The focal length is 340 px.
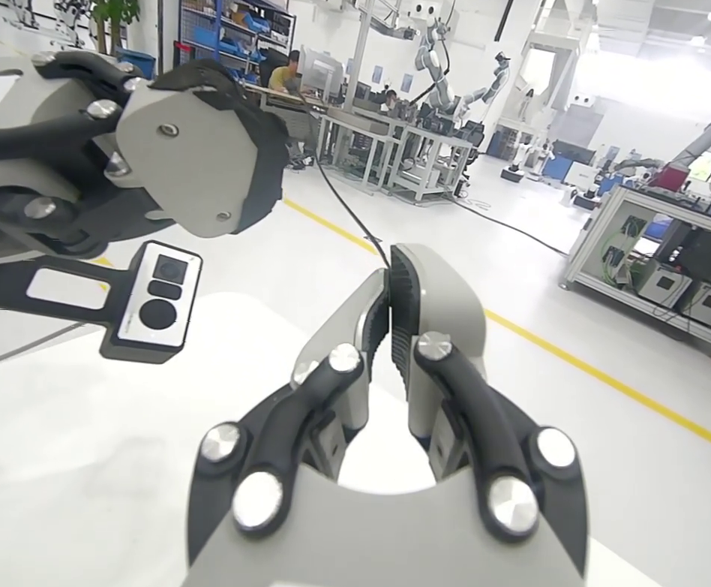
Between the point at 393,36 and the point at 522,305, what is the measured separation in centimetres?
373.1

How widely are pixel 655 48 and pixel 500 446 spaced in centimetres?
736.9

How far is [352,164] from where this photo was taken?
4067 mm

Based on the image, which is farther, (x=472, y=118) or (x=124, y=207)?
(x=472, y=118)

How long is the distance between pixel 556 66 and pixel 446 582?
7098mm

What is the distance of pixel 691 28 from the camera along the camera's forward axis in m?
4.093

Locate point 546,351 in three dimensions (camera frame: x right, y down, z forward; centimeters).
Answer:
(111.7, 33.2, 186.8)

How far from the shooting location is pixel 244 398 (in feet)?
1.307

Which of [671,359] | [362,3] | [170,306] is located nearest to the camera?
[170,306]

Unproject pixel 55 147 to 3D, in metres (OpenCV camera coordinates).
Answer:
(-0.088, -0.044, 0.105)

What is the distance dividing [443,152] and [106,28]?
14.816 feet

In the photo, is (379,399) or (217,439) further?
(379,399)

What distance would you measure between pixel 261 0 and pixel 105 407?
206.66 inches

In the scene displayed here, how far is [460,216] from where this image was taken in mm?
3835

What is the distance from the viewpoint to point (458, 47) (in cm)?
489.2

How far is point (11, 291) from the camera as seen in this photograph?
0.183 metres

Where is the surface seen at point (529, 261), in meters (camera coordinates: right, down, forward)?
(1.701, -0.318, 3.078)

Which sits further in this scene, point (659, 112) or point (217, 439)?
point (659, 112)

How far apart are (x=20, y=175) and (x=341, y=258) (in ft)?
7.083

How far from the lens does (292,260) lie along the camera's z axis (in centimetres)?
208.7

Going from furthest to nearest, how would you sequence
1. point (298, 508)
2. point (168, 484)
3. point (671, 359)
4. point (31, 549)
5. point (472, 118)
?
point (472, 118) > point (671, 359) > point (168, 484) > point (31, 549) > point (298, 508)

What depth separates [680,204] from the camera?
7.264ft

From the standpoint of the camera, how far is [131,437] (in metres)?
0.341
